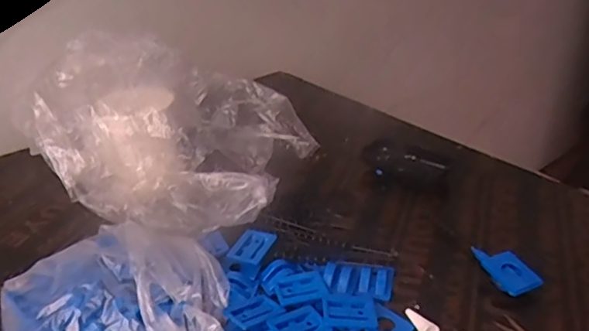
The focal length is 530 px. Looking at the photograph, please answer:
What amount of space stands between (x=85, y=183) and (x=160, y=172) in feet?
0.260

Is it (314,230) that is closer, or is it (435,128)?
(314,230)

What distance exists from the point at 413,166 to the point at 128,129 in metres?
0.337

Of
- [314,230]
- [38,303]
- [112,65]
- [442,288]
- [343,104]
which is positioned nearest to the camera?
[38,303]

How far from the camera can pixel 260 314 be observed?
1.452ft

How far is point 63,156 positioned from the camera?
0.543 metres

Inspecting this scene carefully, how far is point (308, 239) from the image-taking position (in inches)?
21.22

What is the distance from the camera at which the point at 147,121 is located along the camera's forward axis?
1.915 feet

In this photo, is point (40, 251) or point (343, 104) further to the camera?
point (343, 104)

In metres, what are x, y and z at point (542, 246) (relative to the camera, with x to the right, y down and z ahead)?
(0.243, 0.079, 0.521)

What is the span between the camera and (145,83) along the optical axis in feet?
2.011

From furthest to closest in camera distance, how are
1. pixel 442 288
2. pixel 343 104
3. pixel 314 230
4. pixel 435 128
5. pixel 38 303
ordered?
pixel 435 128 > pixel 343 104 > pixel 314 230 > pixel 442 288 > pixel 38 303

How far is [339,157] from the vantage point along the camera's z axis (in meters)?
0.701

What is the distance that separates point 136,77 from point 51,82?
90 mm

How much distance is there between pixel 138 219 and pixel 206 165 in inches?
4.87

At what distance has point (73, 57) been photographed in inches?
24.92

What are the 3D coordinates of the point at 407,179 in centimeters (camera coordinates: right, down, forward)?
(13.5, 1.7, 63.7)

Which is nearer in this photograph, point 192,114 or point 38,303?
point 38,303

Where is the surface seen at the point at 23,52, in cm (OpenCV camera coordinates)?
(-38.5, -16.1, 75.5)

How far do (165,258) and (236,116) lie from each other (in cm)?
24.4

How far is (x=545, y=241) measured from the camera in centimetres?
52.6

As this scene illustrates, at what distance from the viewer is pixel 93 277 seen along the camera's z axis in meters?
0.439

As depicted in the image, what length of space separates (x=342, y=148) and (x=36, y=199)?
0.390 meters
